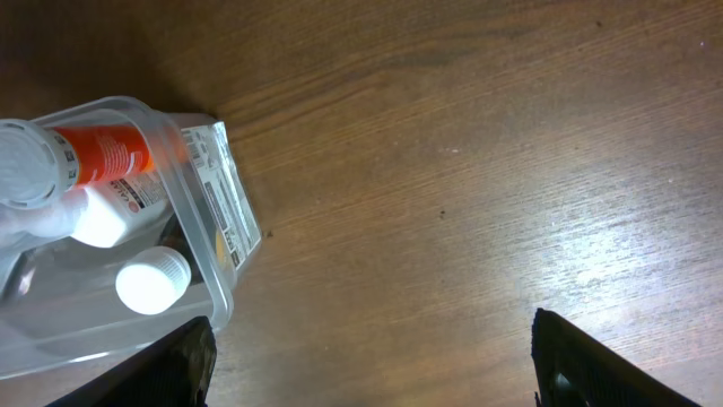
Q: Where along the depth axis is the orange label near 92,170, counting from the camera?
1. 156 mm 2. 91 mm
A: 1.
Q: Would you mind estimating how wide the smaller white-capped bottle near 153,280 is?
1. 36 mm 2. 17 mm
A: 1.
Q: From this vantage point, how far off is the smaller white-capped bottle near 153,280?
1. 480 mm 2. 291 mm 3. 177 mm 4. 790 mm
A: 3.
